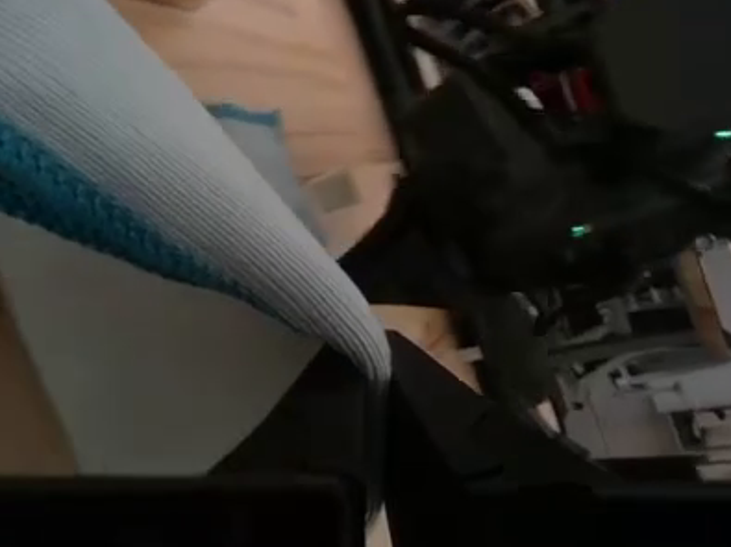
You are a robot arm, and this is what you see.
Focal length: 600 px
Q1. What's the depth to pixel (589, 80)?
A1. Approx. 22.0 centimeters

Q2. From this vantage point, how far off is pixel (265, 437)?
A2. Approx. 6.6 centimeters

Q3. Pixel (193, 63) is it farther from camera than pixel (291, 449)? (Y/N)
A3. Y

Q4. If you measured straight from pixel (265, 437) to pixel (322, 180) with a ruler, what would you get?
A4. Approx. 32.4 centimeters

